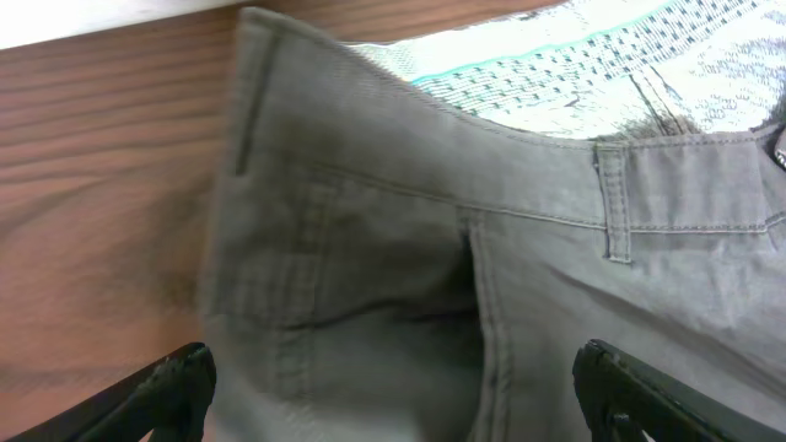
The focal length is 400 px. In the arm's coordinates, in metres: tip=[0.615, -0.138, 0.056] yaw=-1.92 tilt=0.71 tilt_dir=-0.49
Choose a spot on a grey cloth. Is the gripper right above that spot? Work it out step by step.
Grey cloth: at (443, 243)
Going straight down, the gripper lands at: (373, 347)
Error right in the picture: about 0.026 m
Error up in the picture: about 0.040 m
Picture right, in the arm's axes = (cos(yaw), sin(yaw)) = (cos(-1.92), sin(-1.92)) = (-0.342, -0.940)
Picture up, in the arm's axes = (-sin(yaw), cos(yaw)) = (0.940, -0.342)
Move = error right * picture right + error up * picture up = 0.026 * (-0.342, -0.940) + 0.040 * (0.940, -0.342) = (0.029, -0.038) m
Goal = tip + move = (0.615, -0.138) + (0.029, -0.038) = (0.644, -0.176) m
Distance to move = sqrt(0.029^2 + (-0.038)^2) = 0.048 m
Lined up (within 0.02 m)? 0.048 >= 0.02, so no
